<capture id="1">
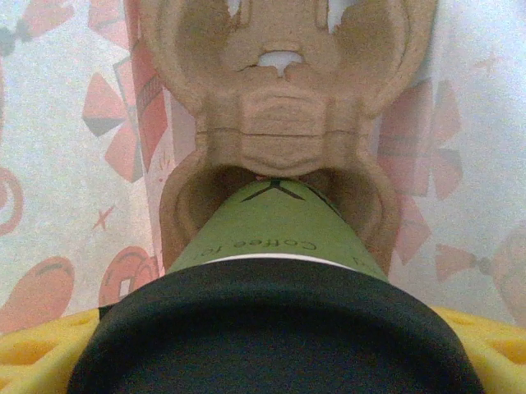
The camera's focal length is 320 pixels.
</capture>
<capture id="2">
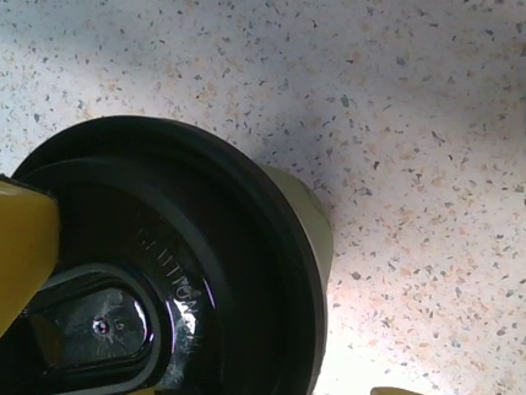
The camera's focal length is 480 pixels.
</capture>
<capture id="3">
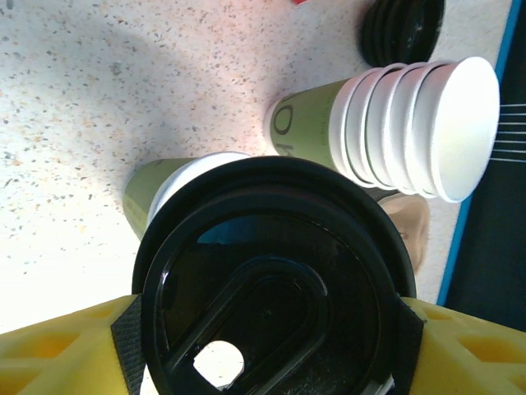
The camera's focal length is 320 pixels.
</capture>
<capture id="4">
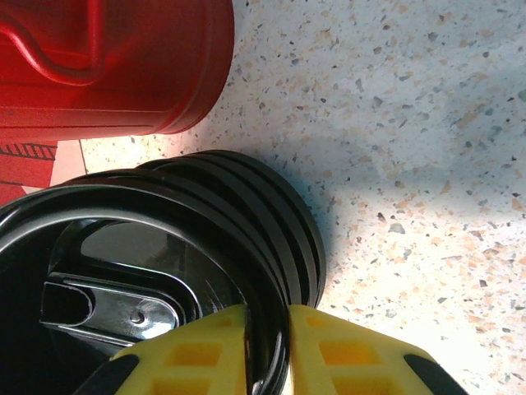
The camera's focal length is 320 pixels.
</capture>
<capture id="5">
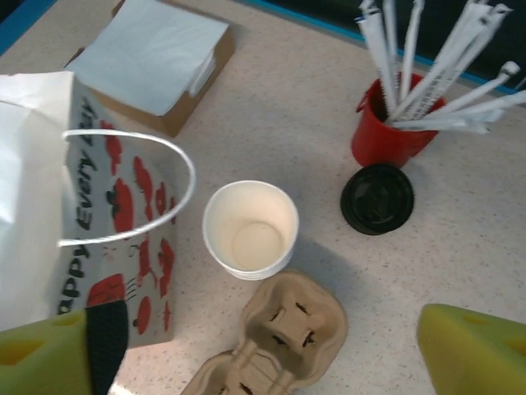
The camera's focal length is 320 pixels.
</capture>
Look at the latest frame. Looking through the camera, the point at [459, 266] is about 17.3 inches away.
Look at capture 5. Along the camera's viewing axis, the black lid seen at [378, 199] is 16.8 inches out.
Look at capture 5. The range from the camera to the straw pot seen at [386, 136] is 16.0 inches.
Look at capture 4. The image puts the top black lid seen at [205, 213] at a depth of 3.4 inches.
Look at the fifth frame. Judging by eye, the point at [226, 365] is 13.4 inches from the camera.
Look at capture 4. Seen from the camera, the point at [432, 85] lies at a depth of 4.0 inches.
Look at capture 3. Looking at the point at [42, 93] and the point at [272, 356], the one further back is the point at [42, 93].
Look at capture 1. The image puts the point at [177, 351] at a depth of 2.2 inches.
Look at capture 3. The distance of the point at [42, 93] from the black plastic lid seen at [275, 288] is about 8.2 inches.
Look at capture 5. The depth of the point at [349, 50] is 22.8 inches.
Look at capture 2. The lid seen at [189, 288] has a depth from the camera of 3.5 inches.
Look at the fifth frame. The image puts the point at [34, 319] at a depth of 7.4 inches.
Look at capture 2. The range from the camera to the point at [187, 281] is 3.5 inches.
